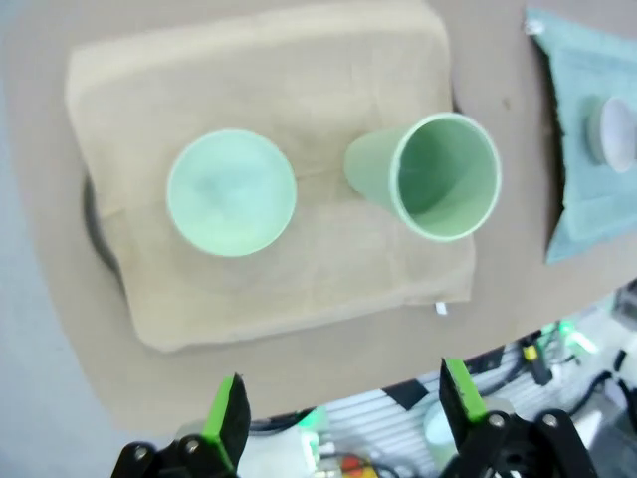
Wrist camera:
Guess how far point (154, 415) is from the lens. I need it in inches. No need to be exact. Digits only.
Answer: 16
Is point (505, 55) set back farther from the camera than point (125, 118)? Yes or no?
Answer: Yes
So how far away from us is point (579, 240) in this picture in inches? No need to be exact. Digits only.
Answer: 19
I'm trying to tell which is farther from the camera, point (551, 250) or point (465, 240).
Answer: point (551, 250)
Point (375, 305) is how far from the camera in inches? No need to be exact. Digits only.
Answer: 17
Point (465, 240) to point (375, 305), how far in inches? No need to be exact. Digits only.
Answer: 5
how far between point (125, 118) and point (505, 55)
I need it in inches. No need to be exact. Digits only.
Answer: 18
